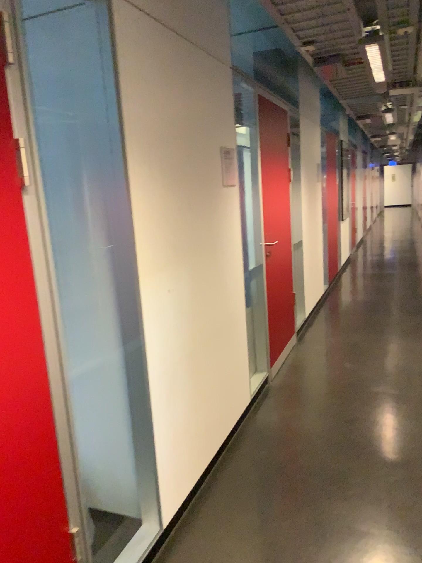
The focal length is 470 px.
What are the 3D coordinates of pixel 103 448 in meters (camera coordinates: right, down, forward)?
(-0.47, 0.76, 2.05)

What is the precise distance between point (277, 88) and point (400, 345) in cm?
250

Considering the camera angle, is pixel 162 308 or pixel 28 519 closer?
pixel 28 519

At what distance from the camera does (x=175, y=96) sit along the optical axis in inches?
81.6

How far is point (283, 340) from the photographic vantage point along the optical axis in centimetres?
397

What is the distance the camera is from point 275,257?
3.76 m

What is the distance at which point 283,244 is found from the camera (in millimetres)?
3959

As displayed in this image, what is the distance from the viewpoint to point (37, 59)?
1794 millimetres

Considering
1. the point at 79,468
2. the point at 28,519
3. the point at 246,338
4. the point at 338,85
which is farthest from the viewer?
the point at 338,85

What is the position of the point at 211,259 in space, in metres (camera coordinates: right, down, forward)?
(0.01, -0.08, 2.47)

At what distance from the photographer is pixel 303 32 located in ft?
8.96

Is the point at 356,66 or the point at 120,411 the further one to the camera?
the point at 356,66

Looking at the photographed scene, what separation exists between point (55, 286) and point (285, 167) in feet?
8.71

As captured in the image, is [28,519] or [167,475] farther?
[167,475]

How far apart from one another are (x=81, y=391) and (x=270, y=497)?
1033 mm

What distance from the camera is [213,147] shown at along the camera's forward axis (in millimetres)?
2494

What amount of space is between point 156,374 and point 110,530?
0.71m

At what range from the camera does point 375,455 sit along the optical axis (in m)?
2.50

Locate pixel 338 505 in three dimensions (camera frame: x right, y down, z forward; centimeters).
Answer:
(59, 106, 213)

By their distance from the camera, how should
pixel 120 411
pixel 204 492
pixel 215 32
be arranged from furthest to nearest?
pixel 215 32 → pixel 204 492 → pixel 120 411

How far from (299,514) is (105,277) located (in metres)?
1.37

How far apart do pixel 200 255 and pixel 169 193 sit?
0.42 m

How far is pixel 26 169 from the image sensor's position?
1.22 metres
